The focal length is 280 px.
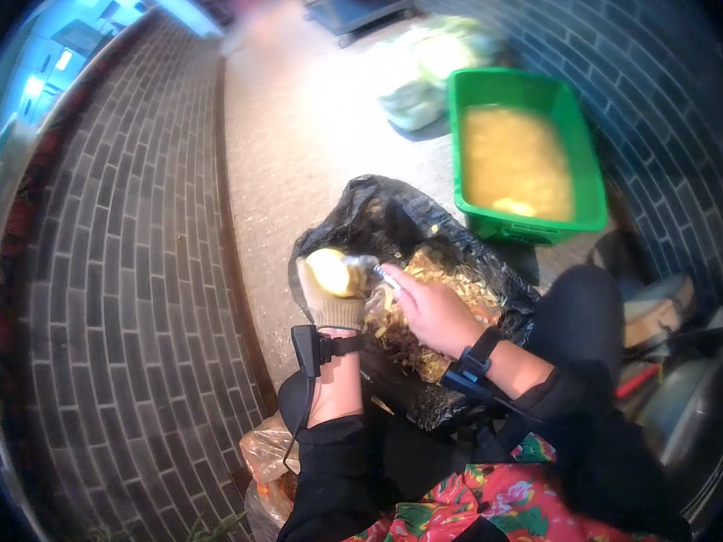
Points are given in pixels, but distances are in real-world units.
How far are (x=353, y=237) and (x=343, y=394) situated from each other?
1.289 feet

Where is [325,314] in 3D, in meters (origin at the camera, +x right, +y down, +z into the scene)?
(-0.052, 0.062, 0.392)

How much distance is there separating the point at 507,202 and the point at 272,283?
863mm

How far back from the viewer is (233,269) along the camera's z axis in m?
1.051

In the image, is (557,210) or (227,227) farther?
(227,227)

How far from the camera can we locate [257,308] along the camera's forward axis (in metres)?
1.044

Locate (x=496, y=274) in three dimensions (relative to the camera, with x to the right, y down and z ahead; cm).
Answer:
(29.3, 0.7, 55.4)

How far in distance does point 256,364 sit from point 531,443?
92.6cm

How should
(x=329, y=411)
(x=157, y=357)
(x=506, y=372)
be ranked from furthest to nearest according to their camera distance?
(x=157, y=357) > (x=329, y=411) > (x=506, y=372)

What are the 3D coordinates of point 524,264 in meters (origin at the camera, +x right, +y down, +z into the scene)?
(0.508, -0.022, 0.763)

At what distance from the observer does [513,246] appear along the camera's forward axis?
2.462 feet

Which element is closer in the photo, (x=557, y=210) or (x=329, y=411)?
(x=329, y=411)

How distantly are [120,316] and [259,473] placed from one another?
524mm

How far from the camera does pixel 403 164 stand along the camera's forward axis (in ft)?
3.248

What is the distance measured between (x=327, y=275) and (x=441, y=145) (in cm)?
76.2

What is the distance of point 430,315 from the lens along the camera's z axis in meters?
0.306

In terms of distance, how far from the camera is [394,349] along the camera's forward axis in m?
0.721

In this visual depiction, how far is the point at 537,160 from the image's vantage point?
0.638 metres

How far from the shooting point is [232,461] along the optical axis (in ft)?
1.988

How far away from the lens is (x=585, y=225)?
49.8 centimetres

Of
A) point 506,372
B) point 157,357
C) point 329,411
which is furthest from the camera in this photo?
point 157,357

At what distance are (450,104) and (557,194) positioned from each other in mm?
387
